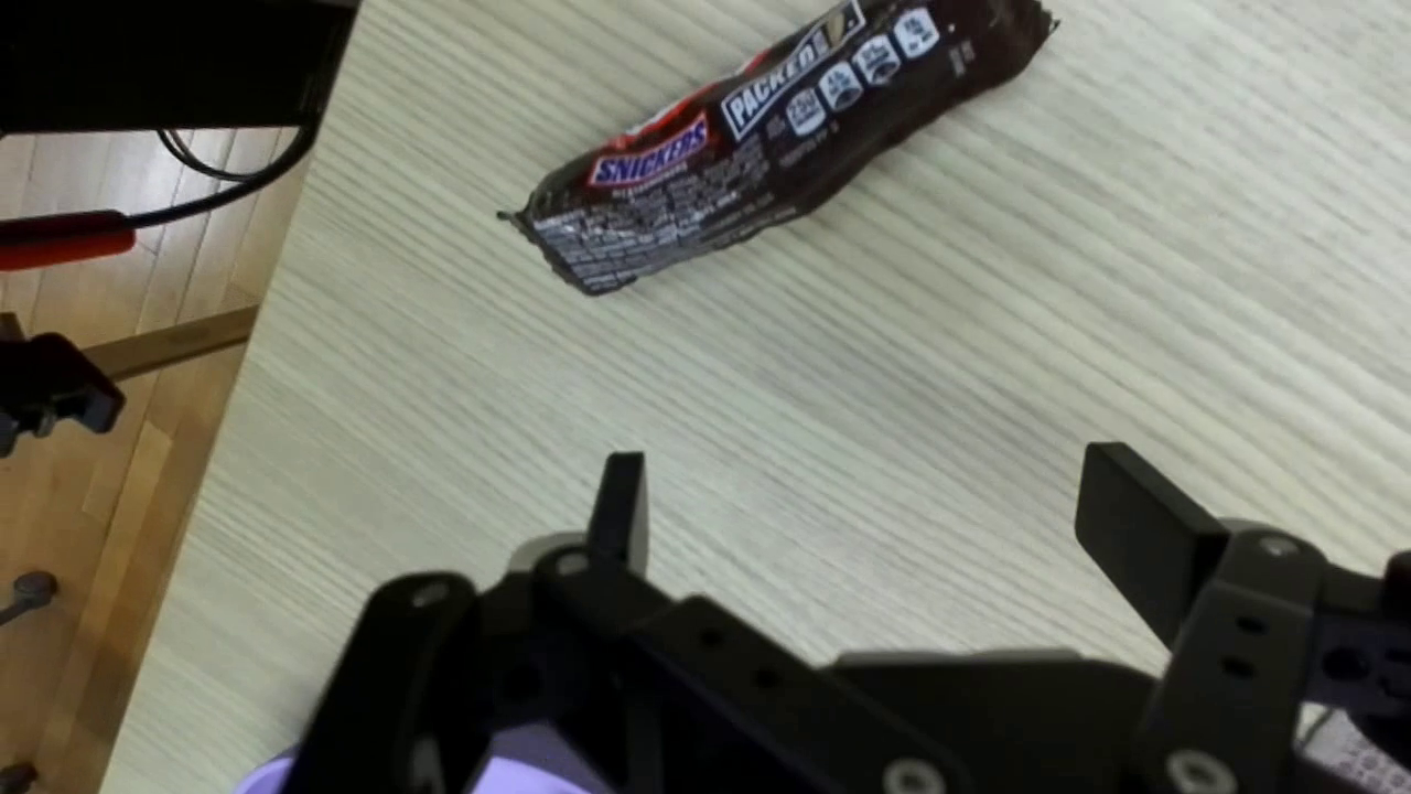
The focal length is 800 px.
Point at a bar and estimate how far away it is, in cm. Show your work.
Position in the image: (772, 132)
Edges: (746, 64), (826, 201)
Apparent size = sqrt((826 - 746)^2 + (201 - 64)^2) = 159 px
Physical size: about 3.6 cm
Depth = focal length * physical size / apparent size = 800 * 3.6 / 159 = 18.1 cm
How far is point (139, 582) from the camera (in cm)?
143.4
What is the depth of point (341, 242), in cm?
24.0
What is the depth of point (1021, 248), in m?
0.19
